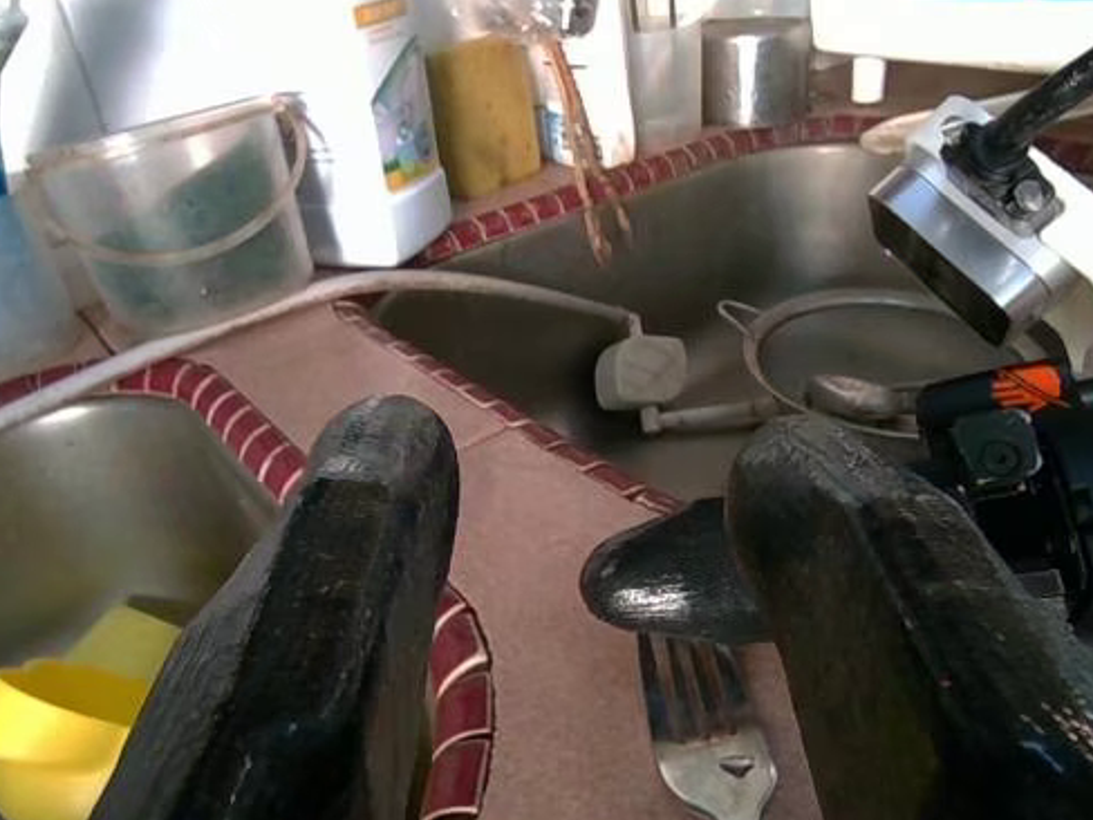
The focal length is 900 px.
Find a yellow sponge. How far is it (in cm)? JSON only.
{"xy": [480, 81], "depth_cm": 55.2}
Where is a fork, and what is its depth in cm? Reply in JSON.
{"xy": [713, 756], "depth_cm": 19.3}
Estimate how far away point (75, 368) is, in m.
0.420
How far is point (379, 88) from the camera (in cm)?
44.7
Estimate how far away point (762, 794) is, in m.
0.185
